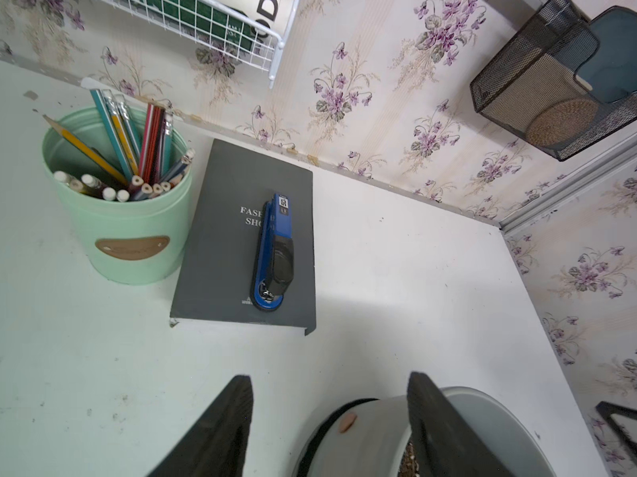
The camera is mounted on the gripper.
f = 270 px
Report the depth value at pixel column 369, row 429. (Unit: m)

about 0.237 m

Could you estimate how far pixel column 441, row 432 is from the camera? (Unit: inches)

about 2.8 in

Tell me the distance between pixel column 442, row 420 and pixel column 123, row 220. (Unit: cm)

about 25.7 cm

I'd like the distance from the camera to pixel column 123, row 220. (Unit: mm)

about 229 mm

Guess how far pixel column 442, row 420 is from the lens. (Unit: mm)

about 73 mm

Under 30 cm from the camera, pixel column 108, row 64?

no

